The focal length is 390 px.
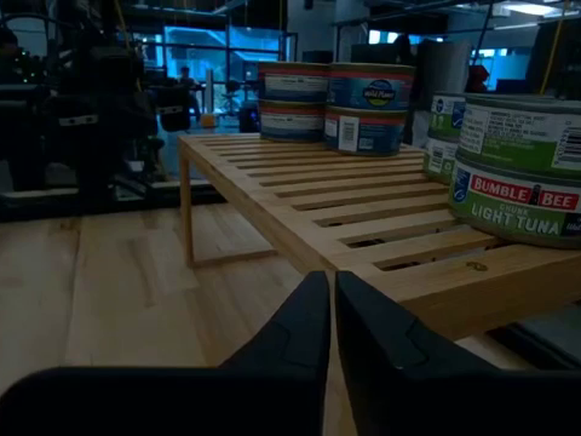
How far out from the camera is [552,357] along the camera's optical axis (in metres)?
0.335

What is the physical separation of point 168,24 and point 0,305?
4019 mm

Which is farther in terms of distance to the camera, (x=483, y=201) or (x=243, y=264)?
(x=243, y=264)

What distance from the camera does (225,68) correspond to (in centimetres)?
395.8

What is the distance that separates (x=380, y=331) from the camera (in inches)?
2.79

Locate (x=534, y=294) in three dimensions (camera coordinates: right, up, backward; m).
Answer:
(0.104, -0.033, -0.165)

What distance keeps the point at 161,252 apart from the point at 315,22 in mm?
4103

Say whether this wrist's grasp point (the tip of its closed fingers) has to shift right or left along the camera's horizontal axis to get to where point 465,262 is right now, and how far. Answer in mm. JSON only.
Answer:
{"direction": "right", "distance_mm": 61}

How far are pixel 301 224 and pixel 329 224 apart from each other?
0.054 ft

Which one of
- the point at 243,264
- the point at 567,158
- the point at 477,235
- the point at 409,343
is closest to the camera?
the point at 409,343

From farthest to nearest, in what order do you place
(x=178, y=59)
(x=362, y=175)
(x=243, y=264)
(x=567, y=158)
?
(x=178, y=59) → (x=243, y=264) → (x=362, y=175) → (x=567, y=158)

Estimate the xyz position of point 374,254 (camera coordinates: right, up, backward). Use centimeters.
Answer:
(3.4, -1.5, -15.8)

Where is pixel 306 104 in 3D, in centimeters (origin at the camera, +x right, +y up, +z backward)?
(1.7, 12.1, -42.2)

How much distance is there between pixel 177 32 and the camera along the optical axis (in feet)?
12.594

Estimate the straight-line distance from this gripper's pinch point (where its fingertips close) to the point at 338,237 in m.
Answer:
0.064

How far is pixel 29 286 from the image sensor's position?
0.446 m

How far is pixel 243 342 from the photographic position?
1.200 feet

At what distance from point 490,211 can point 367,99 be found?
0.208 metres

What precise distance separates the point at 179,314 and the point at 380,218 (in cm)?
27.5

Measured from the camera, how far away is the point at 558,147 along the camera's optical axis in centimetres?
16.8

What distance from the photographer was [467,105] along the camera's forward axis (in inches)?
7.83

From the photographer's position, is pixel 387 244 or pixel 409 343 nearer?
pixel 409 343

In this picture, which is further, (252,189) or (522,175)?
(252,189)

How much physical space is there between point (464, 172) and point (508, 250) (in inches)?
1.79

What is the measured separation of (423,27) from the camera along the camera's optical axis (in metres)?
3.936

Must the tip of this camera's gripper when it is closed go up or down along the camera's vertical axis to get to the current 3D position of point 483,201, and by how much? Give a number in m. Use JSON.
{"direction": "up", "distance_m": 0.027}

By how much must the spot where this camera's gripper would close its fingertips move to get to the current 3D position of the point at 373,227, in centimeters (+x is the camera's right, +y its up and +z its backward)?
(2.7, 1.5, -7.8)
